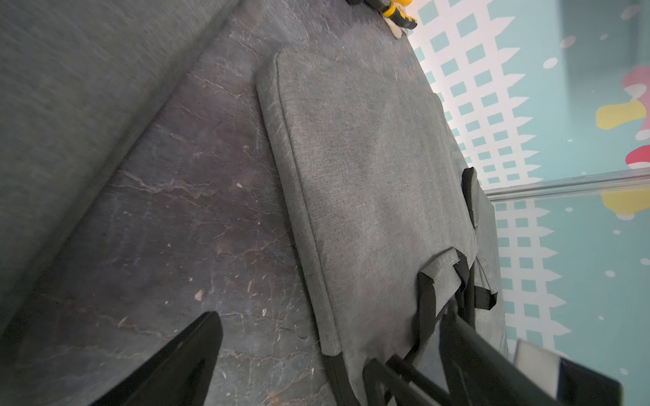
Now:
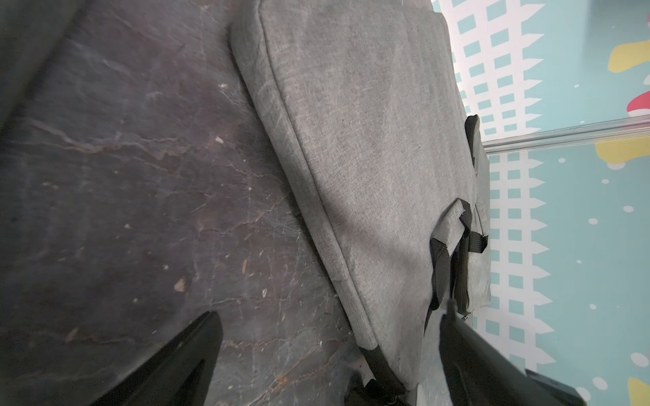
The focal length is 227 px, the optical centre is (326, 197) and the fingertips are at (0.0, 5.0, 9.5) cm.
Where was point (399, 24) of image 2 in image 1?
[391, 90]
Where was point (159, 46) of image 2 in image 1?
[206, 123]
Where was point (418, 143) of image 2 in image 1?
[406, 182]
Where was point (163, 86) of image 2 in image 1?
[205, 148]
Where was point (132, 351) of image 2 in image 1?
[158, 343]
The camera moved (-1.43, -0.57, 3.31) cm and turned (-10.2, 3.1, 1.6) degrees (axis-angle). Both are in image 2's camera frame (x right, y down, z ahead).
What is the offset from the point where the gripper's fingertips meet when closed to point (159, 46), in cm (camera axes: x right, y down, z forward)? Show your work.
In image 1: (206, 123)
Lens distortion: small, but non-square pixels can throw off triangulation
Depth by eye ≈ 10.1 cm
Right of the camera ≈ -7.4 cm
Down from the camera ≈ -6.3 cm
Offset = (right, down, depth) − fingertips = (-7.4, -6.3, 10.1) − (0.0, 5.0, 9.5) = (-7.4, -11.3, 0.6) cm
Between the fingers? no
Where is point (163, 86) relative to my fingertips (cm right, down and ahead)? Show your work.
In image 1: (205, 148)
Lens distortion: small, but non-square pixels can throw off triangulation
Depth by eye ≈ 10.2 cm
Right of the camera ≈ -7.4 cm
Down from the camera ≈ -4.7 cm
Offset = (right, down, depth) − fingertips = (-7.4, -4.7, 10.2) − (0.0, 5.0, 9.5) = (-7.4, -9.7, 0.7) cm
Between the fingers? no
